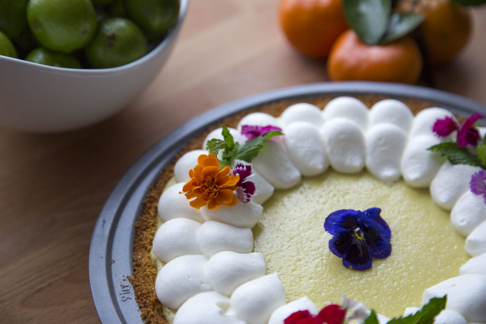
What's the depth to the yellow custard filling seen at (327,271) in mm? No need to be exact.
Approximately 369 mm.
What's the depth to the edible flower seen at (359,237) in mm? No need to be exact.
Approximately 371 mm.
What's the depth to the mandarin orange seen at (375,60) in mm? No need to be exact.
Approximately 472 mm.
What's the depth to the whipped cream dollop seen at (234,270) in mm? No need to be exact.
Approximately 355 mm.
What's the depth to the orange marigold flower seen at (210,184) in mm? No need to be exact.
Approximately 367 mm.
